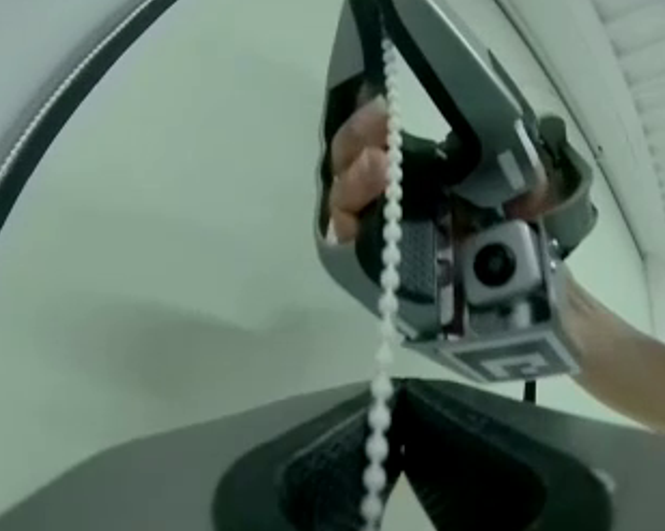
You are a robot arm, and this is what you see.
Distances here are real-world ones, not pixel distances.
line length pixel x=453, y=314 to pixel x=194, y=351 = 18.8cm.
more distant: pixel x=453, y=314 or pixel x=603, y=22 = Pixel x=603, y=22.
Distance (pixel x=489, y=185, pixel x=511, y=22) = 123.3cm.
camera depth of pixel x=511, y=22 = 85.1cm.
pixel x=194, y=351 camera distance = 23.4cm.
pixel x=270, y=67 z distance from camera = 29.8cm.
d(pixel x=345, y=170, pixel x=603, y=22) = 174.5cm.
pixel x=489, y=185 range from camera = 13.2cm.
